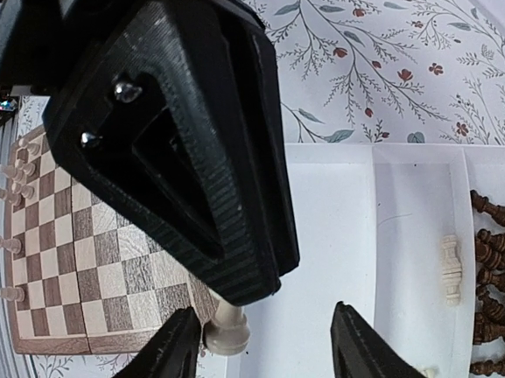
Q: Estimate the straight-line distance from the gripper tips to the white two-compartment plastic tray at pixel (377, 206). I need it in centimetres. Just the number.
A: 17.3
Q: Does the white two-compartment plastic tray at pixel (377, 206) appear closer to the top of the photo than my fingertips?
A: yes
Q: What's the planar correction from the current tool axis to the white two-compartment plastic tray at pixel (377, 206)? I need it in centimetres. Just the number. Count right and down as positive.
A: [9.8, 4.1]
